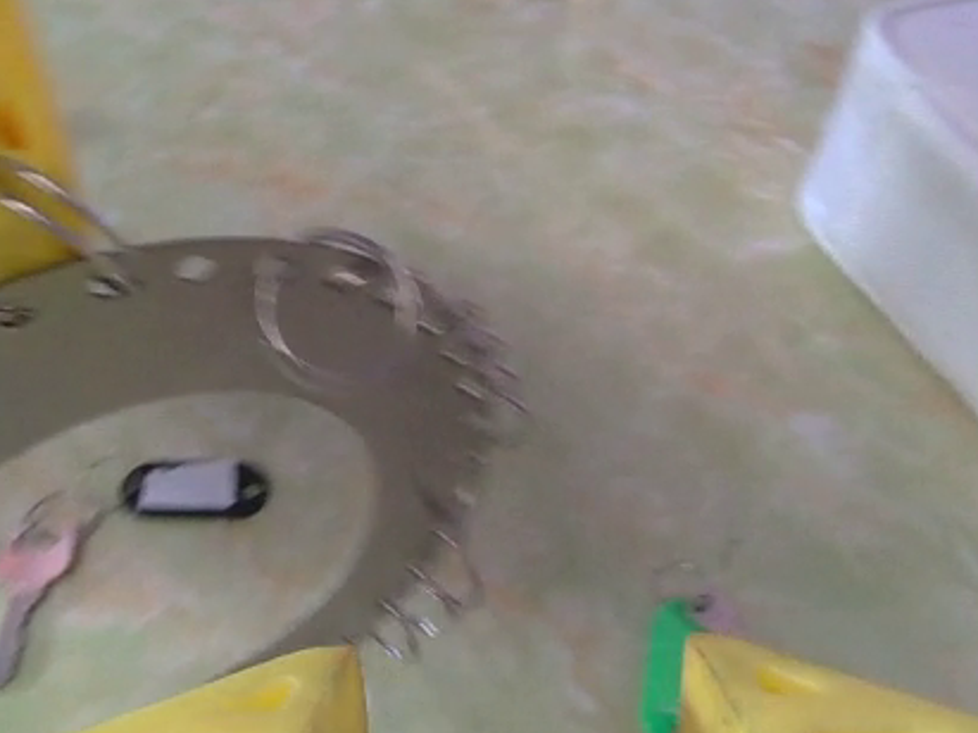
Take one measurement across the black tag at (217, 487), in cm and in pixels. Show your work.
Physical size ~ 4.9 cm
Endpoints: (122, 487), (270, 487)
Apparent size = 270 - 122 = 148 px
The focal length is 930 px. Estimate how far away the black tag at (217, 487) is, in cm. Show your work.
Distance from the camera = focal length * physical size / apparent size = 930 * 4.9 / 148 = 30.8 cm
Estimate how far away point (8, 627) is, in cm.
27.6
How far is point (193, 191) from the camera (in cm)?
41.3
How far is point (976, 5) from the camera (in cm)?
39.0
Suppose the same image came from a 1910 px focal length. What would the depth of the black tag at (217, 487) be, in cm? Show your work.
Distance from the camera = focal length * physical size / apparent size = 1910 * 4.9 / 148 = 63.2 cm
